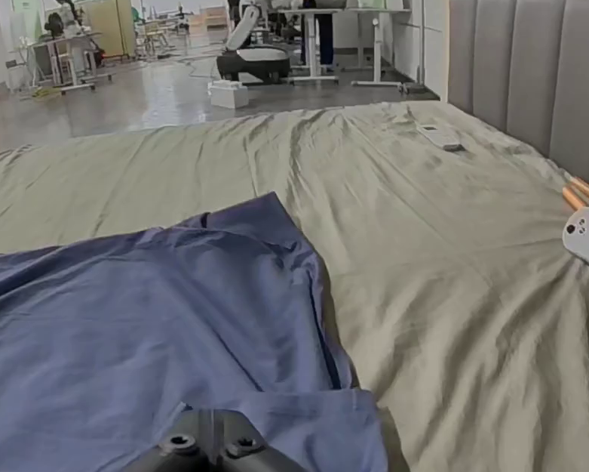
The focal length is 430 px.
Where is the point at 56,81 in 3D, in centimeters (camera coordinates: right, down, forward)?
(-343.3, -232.6, 536.8)

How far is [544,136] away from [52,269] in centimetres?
92.1

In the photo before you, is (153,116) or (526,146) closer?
(526,146)

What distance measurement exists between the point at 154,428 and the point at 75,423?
0.07 meters

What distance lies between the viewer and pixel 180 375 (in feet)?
1.19

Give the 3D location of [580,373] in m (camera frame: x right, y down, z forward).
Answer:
(0.279, 0.128, 0.345)

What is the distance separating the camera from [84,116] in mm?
3589

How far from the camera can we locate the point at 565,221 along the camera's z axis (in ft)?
1.93

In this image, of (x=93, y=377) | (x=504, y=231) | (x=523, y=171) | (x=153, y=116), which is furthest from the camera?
(x=153, y=116)

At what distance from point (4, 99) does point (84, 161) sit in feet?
19.36

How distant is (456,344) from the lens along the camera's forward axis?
1.287 ft

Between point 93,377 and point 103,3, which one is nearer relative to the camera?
point 93,377

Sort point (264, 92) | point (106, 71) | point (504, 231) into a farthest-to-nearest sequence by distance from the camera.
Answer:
point (106, 71), point (264, 92), point (504, 231)

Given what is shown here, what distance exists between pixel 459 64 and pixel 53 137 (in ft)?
10.21

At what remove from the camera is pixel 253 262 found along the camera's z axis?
0.49m

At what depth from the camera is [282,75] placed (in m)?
3.97

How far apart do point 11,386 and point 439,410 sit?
15.34 inches

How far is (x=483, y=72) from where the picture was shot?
37.90 inches

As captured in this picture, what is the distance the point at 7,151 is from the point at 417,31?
3.38 m

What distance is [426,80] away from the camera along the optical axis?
11.032 feet

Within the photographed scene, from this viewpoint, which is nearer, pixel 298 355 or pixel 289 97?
pixel 298 355

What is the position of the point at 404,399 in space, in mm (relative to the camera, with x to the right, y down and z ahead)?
(96, 136, 341)

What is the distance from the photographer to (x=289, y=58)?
393.3 cm
